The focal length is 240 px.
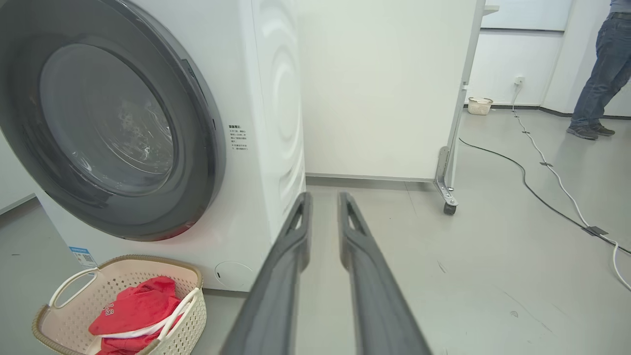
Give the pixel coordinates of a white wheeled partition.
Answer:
[384,88]

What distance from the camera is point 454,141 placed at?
957mm

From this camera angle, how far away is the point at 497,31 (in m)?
2.820

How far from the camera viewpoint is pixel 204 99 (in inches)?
15.20

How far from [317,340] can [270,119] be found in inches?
19.24

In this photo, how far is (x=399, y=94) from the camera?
0.915 meters

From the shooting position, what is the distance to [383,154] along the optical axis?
1035mm

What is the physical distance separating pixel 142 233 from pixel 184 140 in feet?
0.774

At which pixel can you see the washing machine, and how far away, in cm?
[276, 99], 53.0 cm

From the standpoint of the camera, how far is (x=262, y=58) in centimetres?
41.9

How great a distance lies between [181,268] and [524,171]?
1.641m

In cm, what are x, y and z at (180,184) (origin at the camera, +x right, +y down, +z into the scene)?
(-25.2, -2.3, 45.5)

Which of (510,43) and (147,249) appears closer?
(147,249)

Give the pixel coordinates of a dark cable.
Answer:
(557,212)

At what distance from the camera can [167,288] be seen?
0.576m

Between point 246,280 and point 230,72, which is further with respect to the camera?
point 246,280

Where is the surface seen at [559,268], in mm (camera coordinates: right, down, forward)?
(717, 212, 684)

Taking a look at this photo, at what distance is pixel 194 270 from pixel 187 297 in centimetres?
8.9

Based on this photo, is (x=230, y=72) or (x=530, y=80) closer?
(x=230, y=72)

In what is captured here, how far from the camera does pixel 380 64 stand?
0.879 metres
